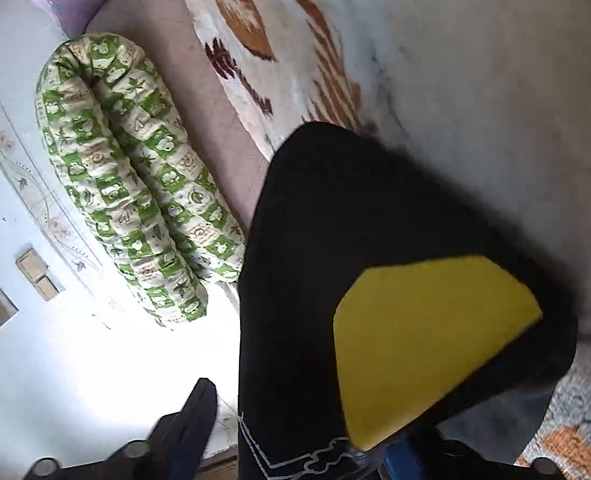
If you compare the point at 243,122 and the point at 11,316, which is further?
the point at 11,316

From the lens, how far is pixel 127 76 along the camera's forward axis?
35.9 centimetres

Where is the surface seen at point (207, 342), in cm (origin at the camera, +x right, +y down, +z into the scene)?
(-28.4, 32.4, 100.6)

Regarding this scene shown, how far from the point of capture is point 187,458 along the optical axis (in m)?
0.07

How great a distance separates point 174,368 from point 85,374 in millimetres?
340

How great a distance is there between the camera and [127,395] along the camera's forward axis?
39.79 inches

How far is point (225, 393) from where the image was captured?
44.71 inches

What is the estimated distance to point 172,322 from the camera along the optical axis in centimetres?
49.6

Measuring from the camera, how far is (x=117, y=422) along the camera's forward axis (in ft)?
3.46

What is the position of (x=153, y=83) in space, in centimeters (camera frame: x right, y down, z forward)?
(-18.7, -21.9, 38.6)

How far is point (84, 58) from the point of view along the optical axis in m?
0.31

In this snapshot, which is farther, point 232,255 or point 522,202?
point 232,255

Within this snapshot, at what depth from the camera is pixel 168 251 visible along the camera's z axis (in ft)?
1.50

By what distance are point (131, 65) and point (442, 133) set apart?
1.399 feet

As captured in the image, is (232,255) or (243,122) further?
(232,255)

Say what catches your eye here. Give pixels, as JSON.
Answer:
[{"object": "pants", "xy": [316, 227]}]

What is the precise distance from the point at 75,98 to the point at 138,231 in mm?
203

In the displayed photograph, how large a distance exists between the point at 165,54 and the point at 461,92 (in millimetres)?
468
